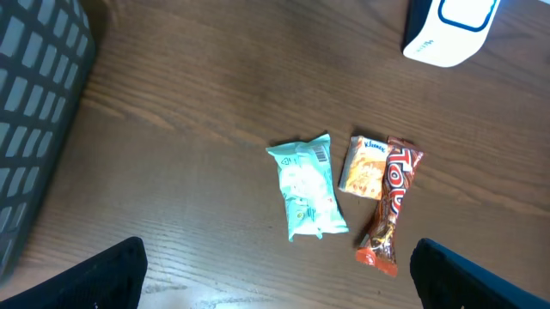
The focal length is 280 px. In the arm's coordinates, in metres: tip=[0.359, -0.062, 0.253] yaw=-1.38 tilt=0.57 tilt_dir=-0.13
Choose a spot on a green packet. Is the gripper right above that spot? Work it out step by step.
Green packet: at (302, 158)
Going straight down, the gripper lands at: (234, 198)
Offset right in the picture: about 0.079 m
Offset up in the picture: about 0.050 m
Picture right, in the arm's axes = (cos(yaw), sin(yaw)) = (cos(-1.38), sin(-1.38)) = (0.190, -0.982)
Picture up, in the arm's axes = (-sin(yaw), cos(yaw)) = (0.982, 0.190)
Move = offset right * picture right + offset up * picture up = 0.079 * (0.190, -0.982) + 0.050 * (0.982, 0.190) = (0.064, -0.068) m
Target = tip + move = (0.359, -0.062) + (0.064, -0.068) = (0.423, -0.130) m
Distance to move = sqrt(0.064^2 + (-0.068)^2) = 0.093 m
Lined up (within 0.02 m)? 0.093 >= 0.02, so no
